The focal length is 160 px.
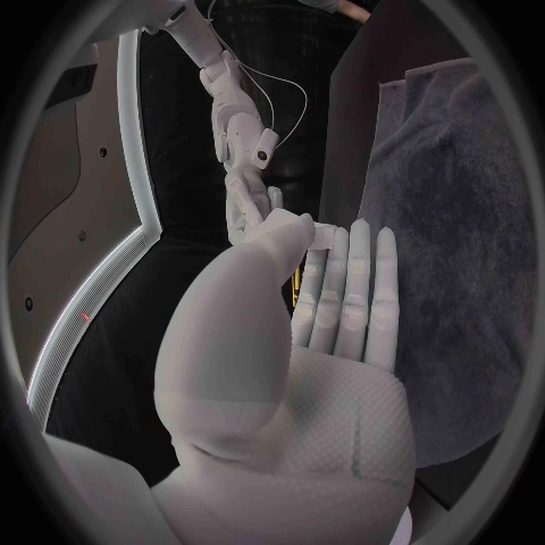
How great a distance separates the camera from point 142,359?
0.70 m

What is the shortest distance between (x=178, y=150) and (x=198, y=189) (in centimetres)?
33.8

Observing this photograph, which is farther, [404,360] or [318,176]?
[318,176]

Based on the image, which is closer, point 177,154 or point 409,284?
point 409,284

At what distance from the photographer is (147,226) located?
1.23 metres

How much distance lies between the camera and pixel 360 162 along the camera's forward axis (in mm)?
253

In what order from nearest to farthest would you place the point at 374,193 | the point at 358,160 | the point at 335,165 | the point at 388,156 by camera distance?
the point at 388,156 < the point at 374,193 < the point at 358,160 < the point at 335,165

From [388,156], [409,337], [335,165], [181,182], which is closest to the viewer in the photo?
[409,337]

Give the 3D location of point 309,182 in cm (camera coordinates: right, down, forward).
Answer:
(24.5, -52.0, 101.0)

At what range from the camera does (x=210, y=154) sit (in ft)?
3.33

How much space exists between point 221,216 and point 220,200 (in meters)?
0.12

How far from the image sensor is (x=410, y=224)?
0.13m

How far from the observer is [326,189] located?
0.55m

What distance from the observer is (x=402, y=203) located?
0.14 m

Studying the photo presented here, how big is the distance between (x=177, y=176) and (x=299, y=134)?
1.08 metres

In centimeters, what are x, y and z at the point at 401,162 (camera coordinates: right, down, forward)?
(15.7, -11.0, 13.3)

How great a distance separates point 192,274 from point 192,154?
793 mm

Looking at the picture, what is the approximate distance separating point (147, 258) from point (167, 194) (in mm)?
546

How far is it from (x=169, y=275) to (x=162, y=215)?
670 millimetres

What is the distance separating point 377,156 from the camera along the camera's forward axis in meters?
0.18

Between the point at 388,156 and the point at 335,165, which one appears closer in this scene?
the point at 388,156

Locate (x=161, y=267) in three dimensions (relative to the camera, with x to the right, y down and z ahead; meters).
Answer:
(-1.003, -0.044, 1.156)

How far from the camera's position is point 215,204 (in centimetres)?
123.8
